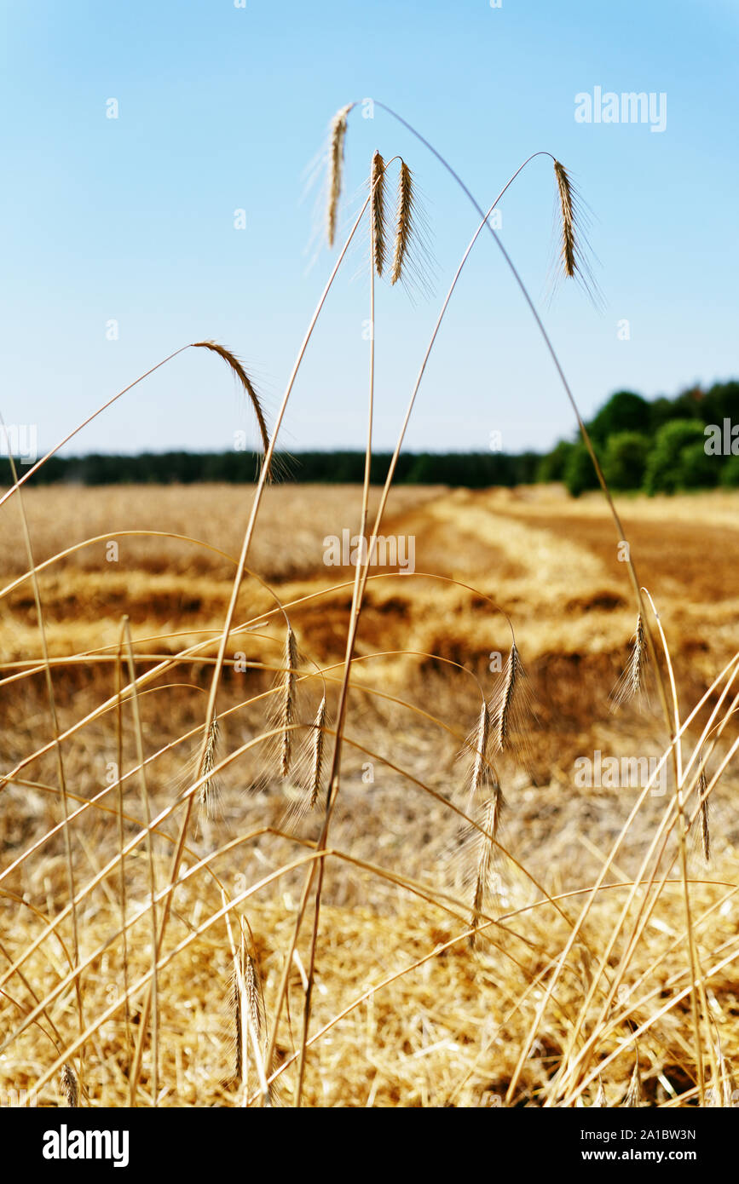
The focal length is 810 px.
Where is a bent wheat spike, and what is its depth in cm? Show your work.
Position in the image: (486, 853)
Endpoints: (473, 944), (496, 778)
Apparent size = √((496 − 473)² + (944 − 778)²) = 168 px
True size ≈ 10.0 cm
Depth = focal length × true size / apparent size = 810 × 10.0 / 168 = 48.2 cm
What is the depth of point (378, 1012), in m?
0.718
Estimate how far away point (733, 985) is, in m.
0.664
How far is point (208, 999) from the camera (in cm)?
73.7
